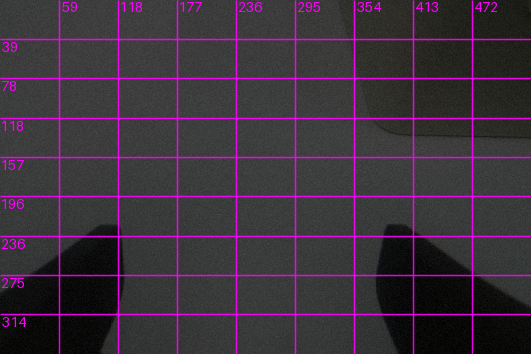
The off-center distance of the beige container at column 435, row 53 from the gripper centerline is 6.4in right.
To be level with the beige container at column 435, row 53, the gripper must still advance 10.8in.
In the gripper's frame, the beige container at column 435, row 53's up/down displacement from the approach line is 0.4in up.
